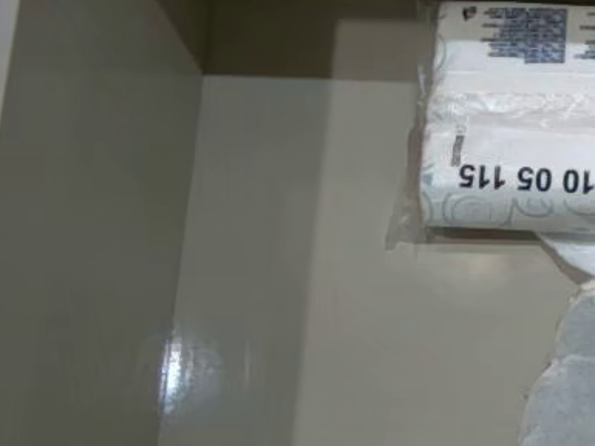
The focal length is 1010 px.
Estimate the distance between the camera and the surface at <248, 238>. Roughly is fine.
48 cm
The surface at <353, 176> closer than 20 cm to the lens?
no
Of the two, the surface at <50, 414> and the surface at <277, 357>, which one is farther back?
the surface at <277, 357>
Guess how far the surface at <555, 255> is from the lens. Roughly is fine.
44 cm
